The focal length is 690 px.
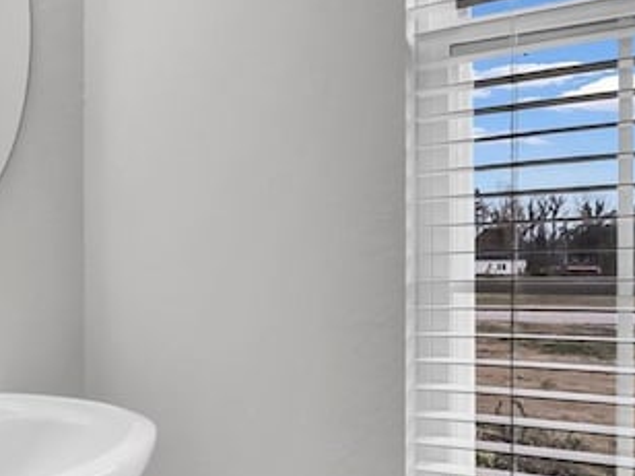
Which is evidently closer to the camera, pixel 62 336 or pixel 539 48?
pixel 539 48

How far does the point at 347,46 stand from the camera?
43.7 inches

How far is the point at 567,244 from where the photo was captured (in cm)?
101

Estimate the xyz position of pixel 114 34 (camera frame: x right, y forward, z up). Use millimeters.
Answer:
(-386, 1313, 383)

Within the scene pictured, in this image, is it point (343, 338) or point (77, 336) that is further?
point (77, 336)

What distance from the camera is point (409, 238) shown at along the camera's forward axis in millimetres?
1067

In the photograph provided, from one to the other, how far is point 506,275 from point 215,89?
0.57m

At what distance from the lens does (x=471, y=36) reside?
108 centimetres

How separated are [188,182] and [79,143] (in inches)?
10.5

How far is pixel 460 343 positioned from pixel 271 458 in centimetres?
37

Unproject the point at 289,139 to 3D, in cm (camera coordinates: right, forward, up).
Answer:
(-5, 114, 16)

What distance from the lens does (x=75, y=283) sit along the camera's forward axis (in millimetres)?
1298

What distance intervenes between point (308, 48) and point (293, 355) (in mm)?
495

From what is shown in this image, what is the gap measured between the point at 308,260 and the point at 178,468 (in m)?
0.46

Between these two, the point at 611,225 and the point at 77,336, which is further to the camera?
the point at 77,336

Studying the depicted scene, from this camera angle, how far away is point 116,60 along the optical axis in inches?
51.4

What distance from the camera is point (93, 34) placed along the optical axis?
1.33 m

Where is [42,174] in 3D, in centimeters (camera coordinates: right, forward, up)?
(-50, 124, 12)

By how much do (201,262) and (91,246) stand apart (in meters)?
0.26

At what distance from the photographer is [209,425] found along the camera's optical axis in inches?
46.8

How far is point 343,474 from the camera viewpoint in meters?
1.08
